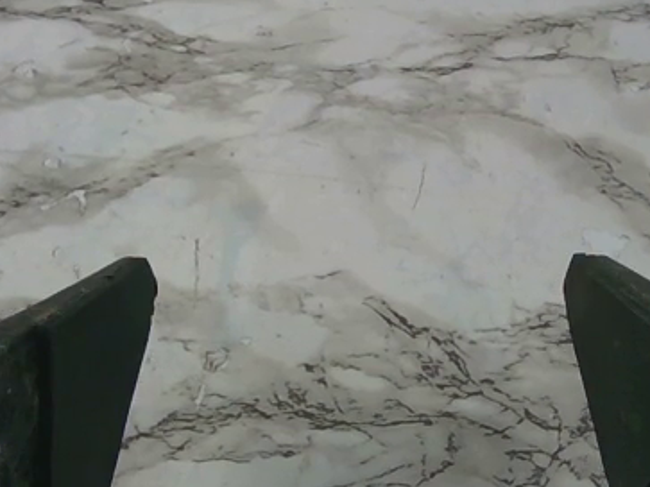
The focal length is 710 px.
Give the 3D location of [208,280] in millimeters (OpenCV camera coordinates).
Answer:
(-38, 12, 240)

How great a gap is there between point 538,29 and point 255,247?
16.2 cm

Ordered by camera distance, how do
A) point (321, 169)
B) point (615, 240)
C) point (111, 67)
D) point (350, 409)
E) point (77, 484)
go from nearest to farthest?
point (77, 484) < point (350, 409) < point (615, 240) < point (321, 169) < point (111, 67)

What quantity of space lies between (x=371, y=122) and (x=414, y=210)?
0.144 feet

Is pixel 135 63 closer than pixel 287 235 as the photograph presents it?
No

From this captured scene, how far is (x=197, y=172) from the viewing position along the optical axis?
0.863 feet

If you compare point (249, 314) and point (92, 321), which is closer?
point (92, 321)

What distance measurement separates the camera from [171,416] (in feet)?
0.711

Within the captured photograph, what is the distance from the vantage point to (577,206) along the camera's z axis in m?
0.251

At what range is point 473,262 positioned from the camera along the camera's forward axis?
9.45 inches

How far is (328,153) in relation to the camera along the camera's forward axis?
0.266 m

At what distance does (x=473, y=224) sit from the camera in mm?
248

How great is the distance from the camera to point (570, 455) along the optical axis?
206mm

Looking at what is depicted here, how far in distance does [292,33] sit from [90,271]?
0.132 m

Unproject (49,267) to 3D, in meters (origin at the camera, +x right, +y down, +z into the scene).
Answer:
(-0.091, 0.008, 0.244)

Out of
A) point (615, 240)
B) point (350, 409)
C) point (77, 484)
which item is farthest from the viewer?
point (615, 240)

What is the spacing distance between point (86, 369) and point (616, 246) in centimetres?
18.7

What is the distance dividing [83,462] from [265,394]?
10.0 cm

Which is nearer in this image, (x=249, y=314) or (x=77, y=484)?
(x=77, y=484)

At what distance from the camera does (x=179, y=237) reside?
249 millimetres

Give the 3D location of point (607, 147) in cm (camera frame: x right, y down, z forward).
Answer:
(11.0, -3.7, 26.4)

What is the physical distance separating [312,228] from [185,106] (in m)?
0.077

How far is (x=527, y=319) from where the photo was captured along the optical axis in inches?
9.00
